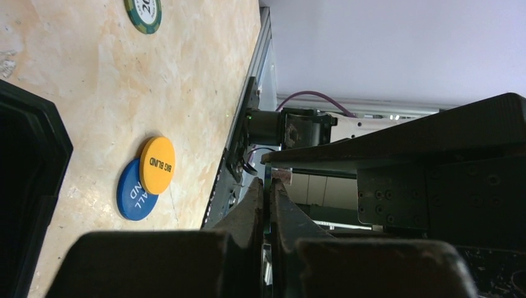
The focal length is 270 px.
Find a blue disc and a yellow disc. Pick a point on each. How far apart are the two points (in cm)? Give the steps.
Blue disc: at (136, 201), depth ≈ 19.8 cm
Yellow disc: at (157, 156), depth ≈ 21.5 cm
Offset across the image ≈ 3.4 cm
Depth offset = 21.5 − 19.8 = 1.7 cm
Straight-line distance = √(offset across the image² + depth offset²) = √(3.4² + 1.7²) = 3.8 cm
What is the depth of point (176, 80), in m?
0.25
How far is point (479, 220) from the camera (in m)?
0.13
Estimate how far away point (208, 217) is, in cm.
35.5
